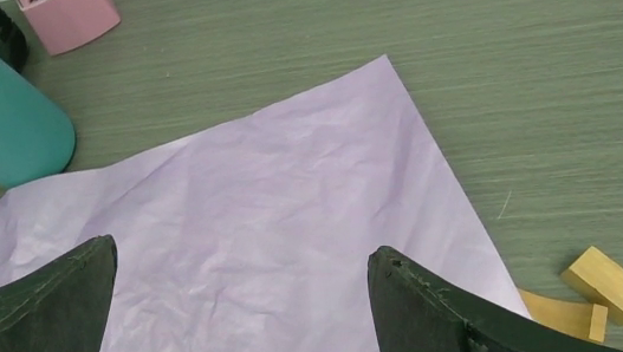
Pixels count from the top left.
1. Depth reading at the spot at pixel (309, 106) (inches)? Tell me briefly.
Roughly 19.3 inches from the viewpoint.
2. In this photo, does the spot at pixel (277, 318) lie less than 20 inches from the point the shot was taken from?
Yes.
3. Find the depth of the spot at pixel (310, 58). (Unit: inches) Tell me briefly.
Looks like 20.4 inches.
4. Guess how far the spot at pixel (415, 193) is from the lens. (Unit: inches) Tell me briefly.
That's 16.1 inches.
